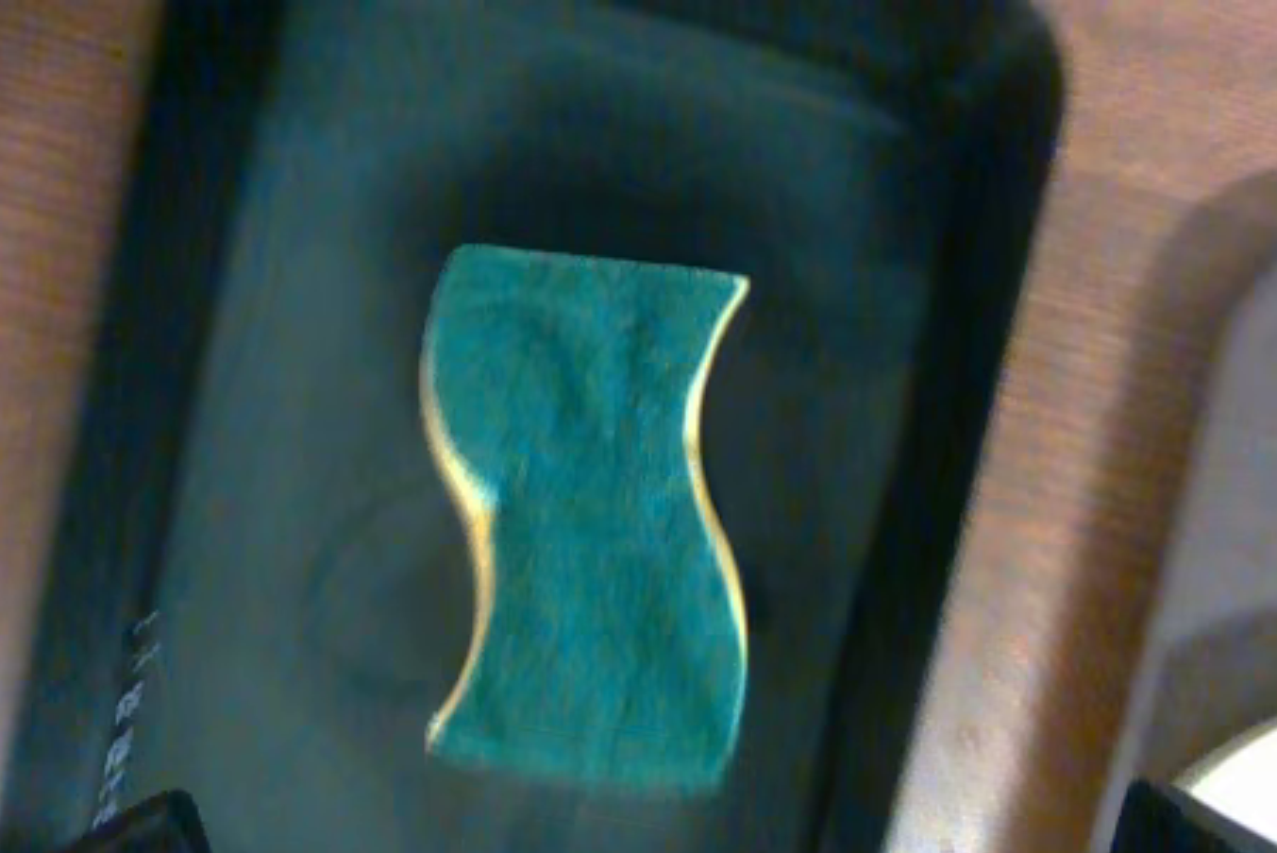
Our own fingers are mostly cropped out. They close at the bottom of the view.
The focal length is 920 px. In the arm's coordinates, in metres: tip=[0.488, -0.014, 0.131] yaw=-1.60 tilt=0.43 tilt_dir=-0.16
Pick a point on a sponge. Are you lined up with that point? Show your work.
Sponge: at (573, 338)
Spot straight below the gripper: (634, 652)
Error right in the picture ≈ -0.014 m
Error up in the picture ≈ 0.068 m
Picture right, in the arm's axes = (cos(yaw), sin(yaw)) = (cos(-1.60), sin(-1.60)) = (-0.029, -1.000)
Picture up, in the arm's axes = (-sin(yaw), cos(yaw)) = (1.000, -0.029)
Move = error right × picture right + error up × picture up = -0.014 × (-0.029, -1.000) + 0.068 × (1.000, -0.029) = (0.068, 0.012) m
Goal = tip + move = (0.488, -0.014) + (0.068, 0.012) = (0.556, -0.002) m
Length of the move = √(0.068² + 0.012²) = 0.069 m
Lined up (within 0.02 m)? 0.069 ≥ 0.02, so no
